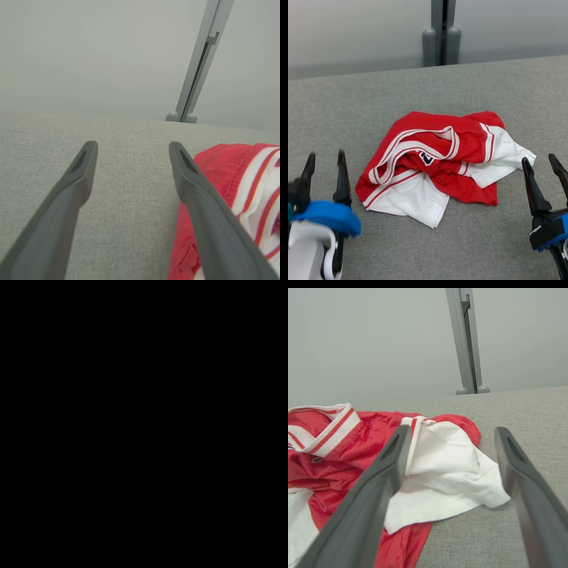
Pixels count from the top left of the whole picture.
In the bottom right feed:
which is nearer, the spot at pixel 474,294 or the spot at pixel 452,436

The spot at pixel 452,436.

What depth would a depth sensor at the camera report for the garment at 321,471, in inches?

Approx. 7.7 inches.

For this image, determine the depth of the spot at pixel 499,493. I need it in inches.

Approx. 6.7 inches.

